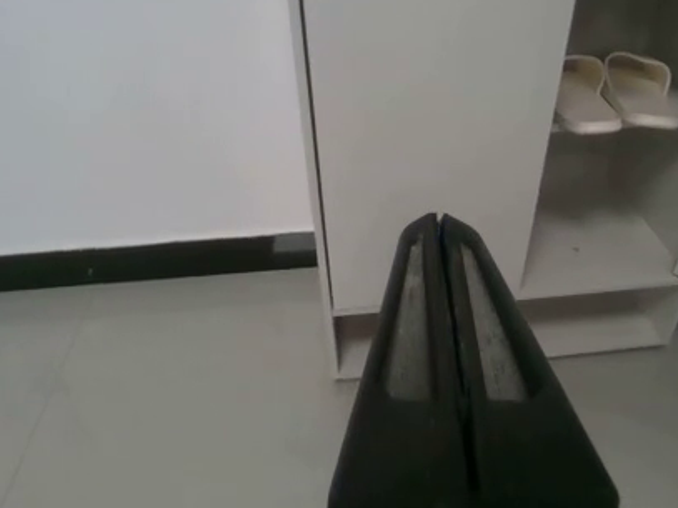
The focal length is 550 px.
Between the spot at (9, 92) and the spot at (472, 159), which is further from where the shot was taken?
That's the spot at (9, 92).
Between the spot at (300, 390) and the spot at (510, 127), which is further from where the shot was taken?
That's the spot at (300, 390).
Between the spot at (152, 495) and the spot at (219, 265), which is further from where the shot was taken?
That's the spot at (219, 265).
Find out if the spot at (327, 205) is farther than 900 mm from the camera
Answer yes or no.
no
What is the true 3D distance from the spot at (300, 390) to the spot at (9, 92)?
roughly 509 mm
